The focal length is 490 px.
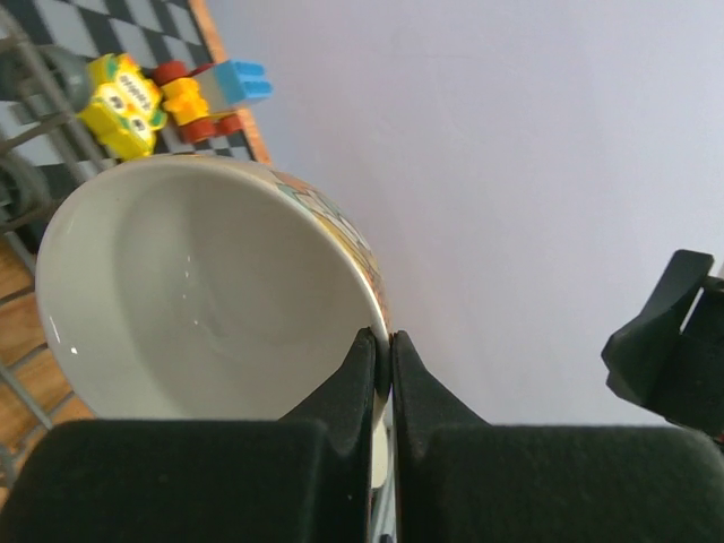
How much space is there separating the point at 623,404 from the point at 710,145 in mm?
384

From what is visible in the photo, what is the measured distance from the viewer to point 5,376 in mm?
237

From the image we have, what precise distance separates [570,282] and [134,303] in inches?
24.78

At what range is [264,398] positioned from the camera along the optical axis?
18.0cm

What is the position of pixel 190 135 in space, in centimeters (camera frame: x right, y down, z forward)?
(-14.1, -11.3, 41.1)

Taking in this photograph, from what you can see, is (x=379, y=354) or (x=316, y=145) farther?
(x=316, y=145)

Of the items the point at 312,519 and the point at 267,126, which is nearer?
the point at 312,519

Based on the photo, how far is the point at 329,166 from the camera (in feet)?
2.25

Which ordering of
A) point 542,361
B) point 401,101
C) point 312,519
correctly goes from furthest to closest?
point 542,361 > point 401,101 > point 312,519

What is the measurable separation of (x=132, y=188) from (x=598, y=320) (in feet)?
2.25

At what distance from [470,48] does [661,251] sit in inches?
14.76

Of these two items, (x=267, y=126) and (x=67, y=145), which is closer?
(x=67, y=145)

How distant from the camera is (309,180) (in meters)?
0.70

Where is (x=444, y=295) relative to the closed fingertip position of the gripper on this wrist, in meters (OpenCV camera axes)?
(0.114, 0.016, 0.564)

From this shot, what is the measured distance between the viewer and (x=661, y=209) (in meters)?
0.63

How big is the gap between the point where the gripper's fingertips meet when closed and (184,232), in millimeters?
73

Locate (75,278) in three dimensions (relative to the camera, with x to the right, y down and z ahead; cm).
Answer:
(-8.9, 0.2, 15.5)

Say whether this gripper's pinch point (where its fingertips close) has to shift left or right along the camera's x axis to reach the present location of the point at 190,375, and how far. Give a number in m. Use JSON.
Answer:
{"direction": "left", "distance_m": 0.070}

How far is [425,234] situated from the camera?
0.69 meters

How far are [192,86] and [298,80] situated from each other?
11.54 inches

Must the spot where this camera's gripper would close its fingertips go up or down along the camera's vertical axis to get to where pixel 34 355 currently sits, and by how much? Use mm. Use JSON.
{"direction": "down", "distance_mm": 23}

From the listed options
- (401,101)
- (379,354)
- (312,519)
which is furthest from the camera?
(401,101)

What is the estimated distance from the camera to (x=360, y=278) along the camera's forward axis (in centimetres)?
12.6

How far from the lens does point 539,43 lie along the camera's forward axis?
0.60m

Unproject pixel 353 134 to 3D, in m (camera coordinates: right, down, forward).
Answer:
(-0.011, -0.188, 0.670)

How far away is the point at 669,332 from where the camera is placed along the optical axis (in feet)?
0.85
